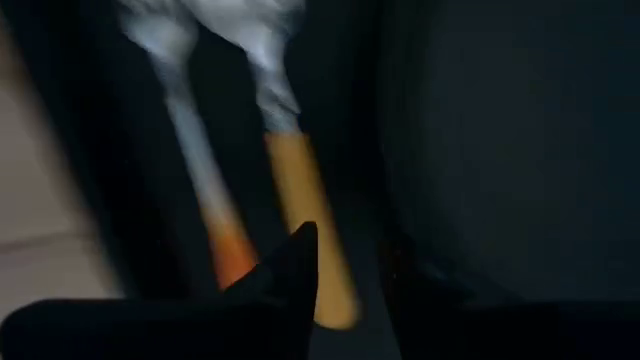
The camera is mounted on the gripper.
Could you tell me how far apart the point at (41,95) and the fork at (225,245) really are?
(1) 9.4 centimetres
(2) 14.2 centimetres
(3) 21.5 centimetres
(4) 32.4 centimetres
1
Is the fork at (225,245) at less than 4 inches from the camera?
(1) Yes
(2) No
2
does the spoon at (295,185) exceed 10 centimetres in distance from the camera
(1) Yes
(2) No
1
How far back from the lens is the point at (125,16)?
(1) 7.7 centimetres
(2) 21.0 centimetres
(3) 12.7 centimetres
3
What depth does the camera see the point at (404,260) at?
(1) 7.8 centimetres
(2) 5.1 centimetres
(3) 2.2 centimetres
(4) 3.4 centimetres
1
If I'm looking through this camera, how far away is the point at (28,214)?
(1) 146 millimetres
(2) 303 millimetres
1
